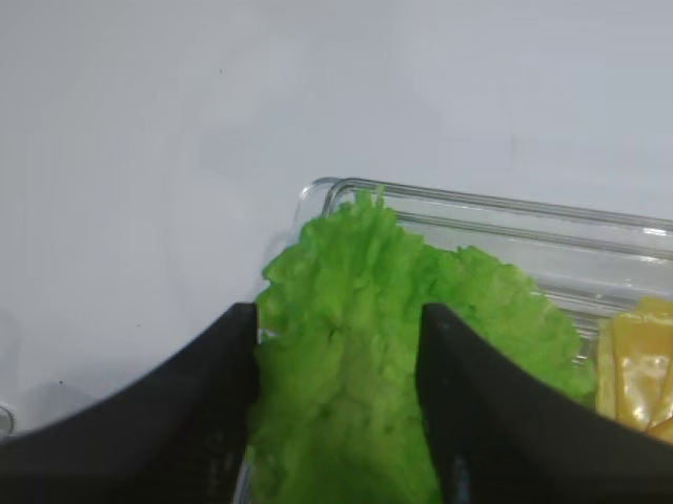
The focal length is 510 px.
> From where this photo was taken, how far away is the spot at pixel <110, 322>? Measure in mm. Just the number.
259
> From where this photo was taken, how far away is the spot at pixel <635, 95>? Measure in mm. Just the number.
239
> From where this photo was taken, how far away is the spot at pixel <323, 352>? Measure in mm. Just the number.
143
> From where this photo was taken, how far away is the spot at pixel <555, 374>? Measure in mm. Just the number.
180
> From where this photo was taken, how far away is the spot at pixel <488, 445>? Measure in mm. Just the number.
70
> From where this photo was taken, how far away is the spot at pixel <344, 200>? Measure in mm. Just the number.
171
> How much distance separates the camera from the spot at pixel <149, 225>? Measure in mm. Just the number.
273
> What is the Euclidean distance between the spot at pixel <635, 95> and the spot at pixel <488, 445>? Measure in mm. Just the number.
225
